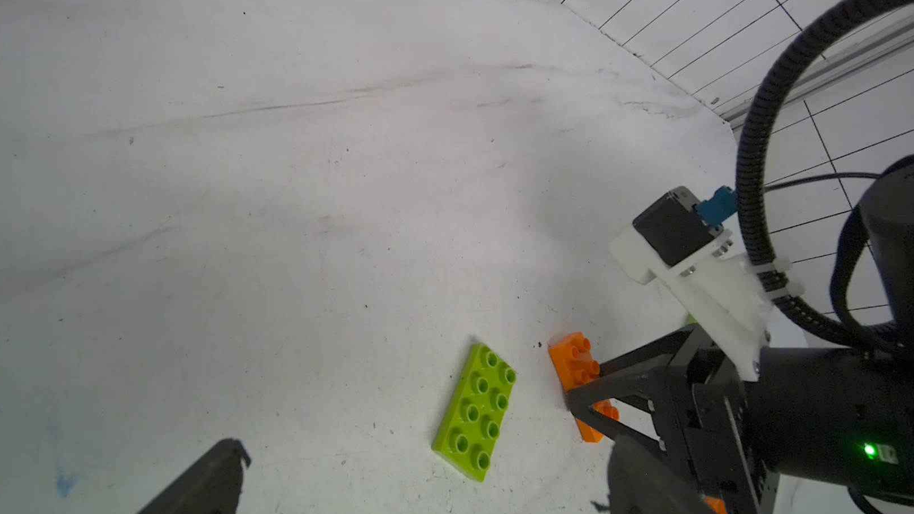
### Should you shift left or right to be lined up with the lime-green brick @ x=475, y=413?
right

